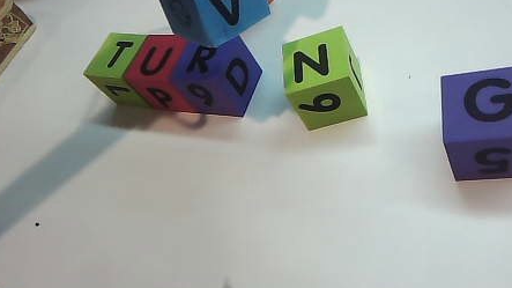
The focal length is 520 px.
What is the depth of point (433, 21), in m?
0.43
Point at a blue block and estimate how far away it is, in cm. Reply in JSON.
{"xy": [212, 10], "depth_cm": 32.8}
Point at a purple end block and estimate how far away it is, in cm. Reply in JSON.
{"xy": [489, 133], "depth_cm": 30.2}
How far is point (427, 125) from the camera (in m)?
0.38
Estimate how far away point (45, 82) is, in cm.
59.9
